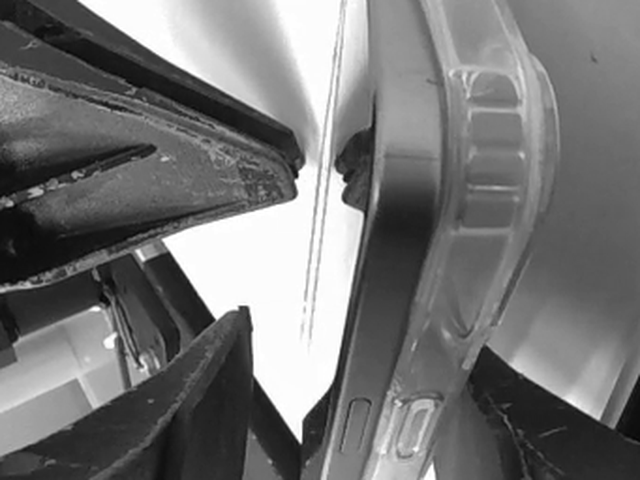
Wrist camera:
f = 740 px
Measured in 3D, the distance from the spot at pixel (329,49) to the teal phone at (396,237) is 98 mm.
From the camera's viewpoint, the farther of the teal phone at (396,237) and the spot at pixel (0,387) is the spot at pixel (0,387).
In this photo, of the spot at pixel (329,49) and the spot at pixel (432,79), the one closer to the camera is the spot at pixel (432,79).
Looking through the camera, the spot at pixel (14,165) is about 177 mm away.
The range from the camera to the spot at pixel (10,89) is 166 mm.
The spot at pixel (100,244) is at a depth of 190 mm.
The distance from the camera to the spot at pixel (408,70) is 77 mm.
